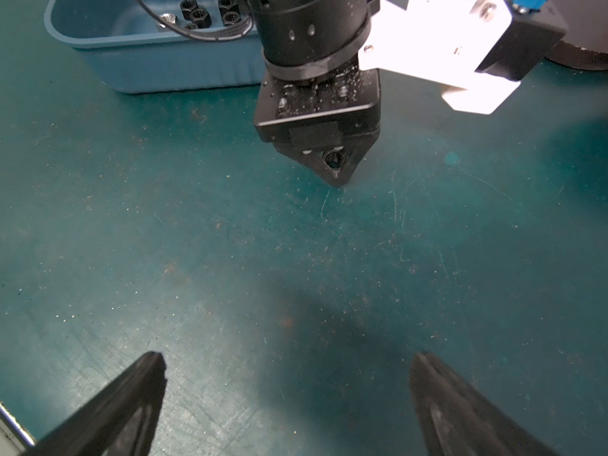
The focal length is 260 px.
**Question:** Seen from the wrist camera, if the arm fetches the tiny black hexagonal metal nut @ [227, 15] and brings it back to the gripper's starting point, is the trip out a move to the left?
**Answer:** yes

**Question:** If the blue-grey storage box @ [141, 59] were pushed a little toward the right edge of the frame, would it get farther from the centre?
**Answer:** no

